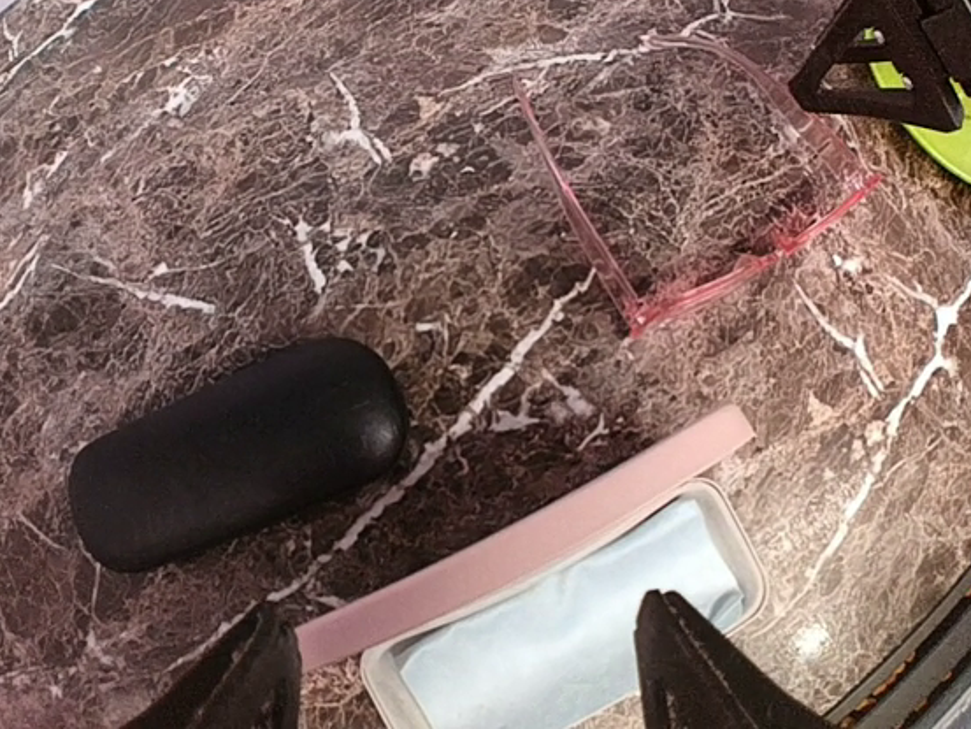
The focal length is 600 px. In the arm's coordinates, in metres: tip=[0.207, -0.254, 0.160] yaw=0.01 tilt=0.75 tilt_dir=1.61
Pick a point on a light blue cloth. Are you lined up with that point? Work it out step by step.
Light blue cloth: at (543, 659)
Where the gripper would land if it went straight down: (475, 584)
Error right in the picture ≈ 0.026 m
Error up in the picture ≈ -0.042 m
Picture right, in the arm's axes = (cos(yaw), sin(yaw)) = (cos(0.01), sin(0.01)) = (1.000, 0.010)
Picture up, in the arm's axes = (-sin(yaw), cos(yaw)) = (-0.010, 1.000)
Move = error right · picture right + error up · picture up = 0.026 · (1.000, 0.010) + (-0.042) · (-0.010, 1.000) = (0.026, -0.042) m
Goal = tip + move = (0.207, -0.254) + (0.026, -0.042) = (0.233, -0.296) m
Distance to move = √(0.026² + (-0.042)²) = 0.049 m
Lined up (within 0.02 m)? 0.049 ≥ 0.02, so no
